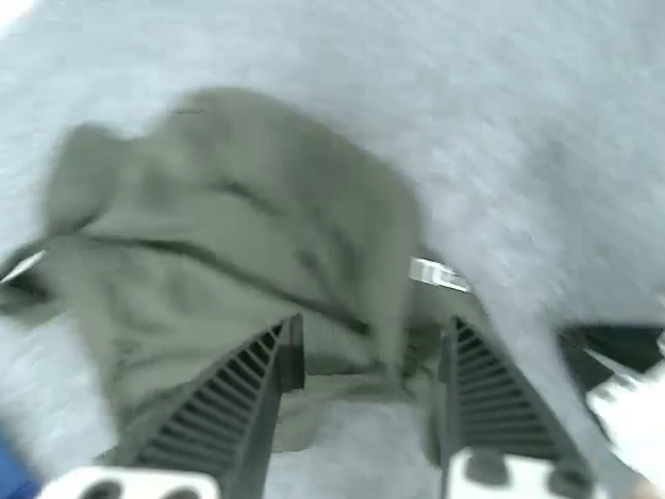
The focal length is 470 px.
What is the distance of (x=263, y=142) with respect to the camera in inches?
12.70

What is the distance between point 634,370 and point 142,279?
28.7 cm

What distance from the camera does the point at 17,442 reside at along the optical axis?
0.304 meters

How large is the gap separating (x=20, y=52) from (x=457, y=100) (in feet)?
1.058

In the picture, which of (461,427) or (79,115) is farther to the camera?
(79,115)

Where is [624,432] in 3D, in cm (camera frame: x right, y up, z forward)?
(13.3, -8.3, 21.3)

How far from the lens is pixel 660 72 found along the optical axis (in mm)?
308

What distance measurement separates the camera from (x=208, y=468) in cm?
8.0

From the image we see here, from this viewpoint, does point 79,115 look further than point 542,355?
Yes

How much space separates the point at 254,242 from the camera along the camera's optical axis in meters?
0.313

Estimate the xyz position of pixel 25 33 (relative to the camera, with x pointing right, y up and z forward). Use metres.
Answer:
(-0.230, 0.163, 0.351)

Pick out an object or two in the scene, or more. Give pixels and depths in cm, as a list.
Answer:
- olive shirt (229, 239): 31.4 cm

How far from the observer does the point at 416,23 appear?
32.6cm

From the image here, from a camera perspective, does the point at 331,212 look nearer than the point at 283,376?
No

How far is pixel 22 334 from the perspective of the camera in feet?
1.034

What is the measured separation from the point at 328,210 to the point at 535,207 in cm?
13.4

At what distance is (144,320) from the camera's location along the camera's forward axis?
0.309m

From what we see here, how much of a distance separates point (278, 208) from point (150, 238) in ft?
0.288
